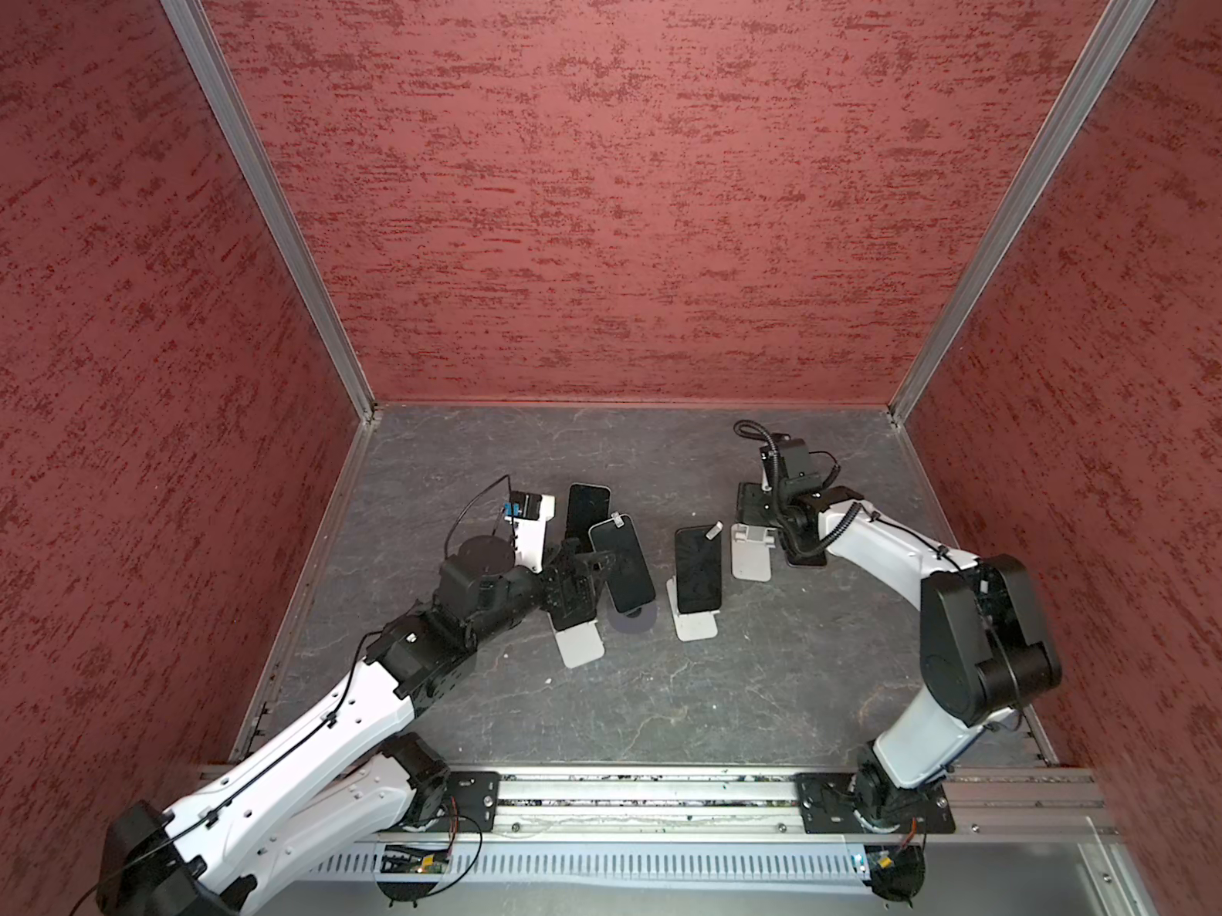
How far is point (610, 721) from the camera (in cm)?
82.6
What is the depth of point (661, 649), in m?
0.898
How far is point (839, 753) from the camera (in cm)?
80.2
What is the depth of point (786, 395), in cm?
125.4
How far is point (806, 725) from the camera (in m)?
0.828
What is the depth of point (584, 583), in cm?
64.2
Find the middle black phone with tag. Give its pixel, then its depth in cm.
(700, 549), 85.5 cm
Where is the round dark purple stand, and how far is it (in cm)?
(638, 620), 92.4 cm
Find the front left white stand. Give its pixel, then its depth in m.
(579, 643), 0.888 m
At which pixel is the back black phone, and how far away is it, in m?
(586, 504), 0.944 m
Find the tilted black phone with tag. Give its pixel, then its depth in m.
(617, 540), 0.859 m
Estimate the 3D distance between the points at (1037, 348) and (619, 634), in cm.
80.5
